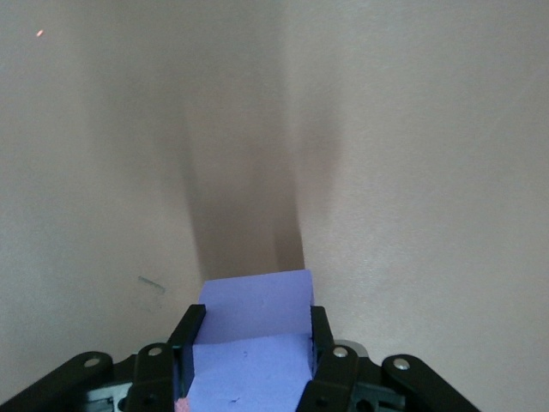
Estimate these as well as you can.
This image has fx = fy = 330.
The distance between the lens and the purple block located at (251, 339) is thirteen centimetres.
Of the surface at (248, 35) and the surface at (353, 250), the camera is farther from the surface at (353, 250).
As far as I can tell, the surface at (3, 290) is twenty-four centimetres from the camera.
The z-distance from the camera to the surface at (289, 112) is nineteen centimetres.
Seen from the camera, the surface at (337, 380) lies at a depth of ten centimetres.
Measured from the camera, the surface at (214, 192) is twenty centimetres away.
Measured from the camera, the surface at (525, 26) is seventeen centimetres away.
